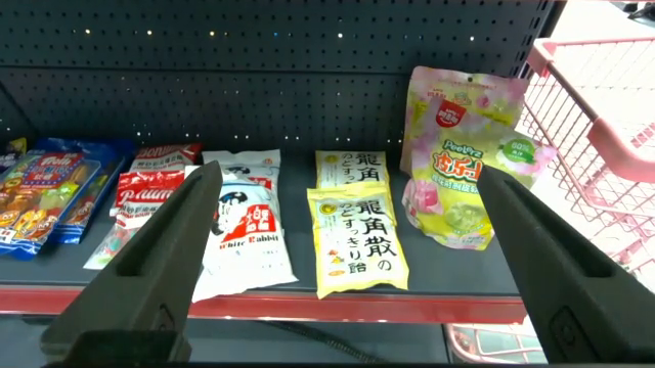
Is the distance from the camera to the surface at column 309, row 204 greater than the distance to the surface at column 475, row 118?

yes

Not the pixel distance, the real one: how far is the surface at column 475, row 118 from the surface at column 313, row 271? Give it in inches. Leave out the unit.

11.4

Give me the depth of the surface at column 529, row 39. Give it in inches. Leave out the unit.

19.1

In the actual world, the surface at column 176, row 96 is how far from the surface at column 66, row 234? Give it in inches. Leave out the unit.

10.5

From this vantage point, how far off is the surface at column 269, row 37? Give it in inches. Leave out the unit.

19.4

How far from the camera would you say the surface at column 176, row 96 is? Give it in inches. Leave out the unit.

22.2

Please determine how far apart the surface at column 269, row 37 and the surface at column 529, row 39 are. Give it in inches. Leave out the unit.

14.9

